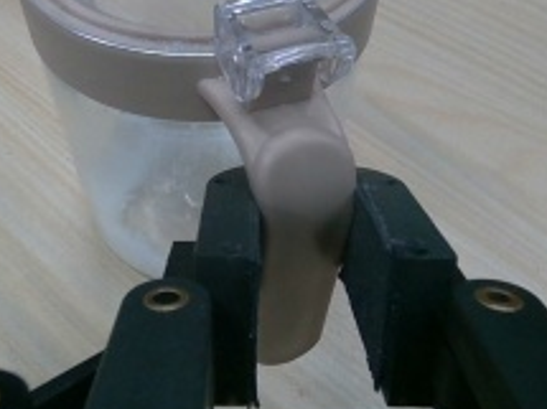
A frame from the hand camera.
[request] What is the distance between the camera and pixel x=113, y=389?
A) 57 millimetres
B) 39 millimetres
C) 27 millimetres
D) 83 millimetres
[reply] A) 57 millimetres
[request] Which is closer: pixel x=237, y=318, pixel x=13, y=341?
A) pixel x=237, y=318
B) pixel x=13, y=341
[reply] A) pixel x=237, y=318
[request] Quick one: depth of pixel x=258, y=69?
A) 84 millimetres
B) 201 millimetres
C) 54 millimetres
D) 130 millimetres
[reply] A) 84 millimetres
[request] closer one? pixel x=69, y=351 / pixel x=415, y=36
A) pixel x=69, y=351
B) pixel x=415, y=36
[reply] A) pixel x=69, y=351
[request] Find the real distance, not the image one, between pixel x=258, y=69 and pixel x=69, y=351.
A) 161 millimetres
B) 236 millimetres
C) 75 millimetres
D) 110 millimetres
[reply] D) 110 millimetres
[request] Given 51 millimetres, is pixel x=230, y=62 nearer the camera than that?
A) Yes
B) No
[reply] B) No
